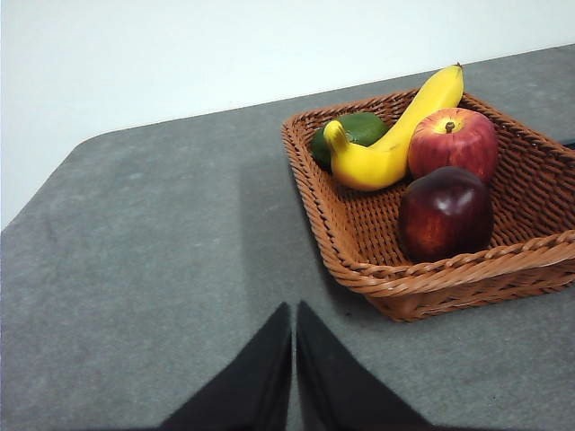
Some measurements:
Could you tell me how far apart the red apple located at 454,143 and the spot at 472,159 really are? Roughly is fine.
0.02 meters
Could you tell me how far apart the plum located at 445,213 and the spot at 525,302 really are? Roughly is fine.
0.08 meters
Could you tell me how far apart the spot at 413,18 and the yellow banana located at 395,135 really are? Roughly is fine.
0.39 meters
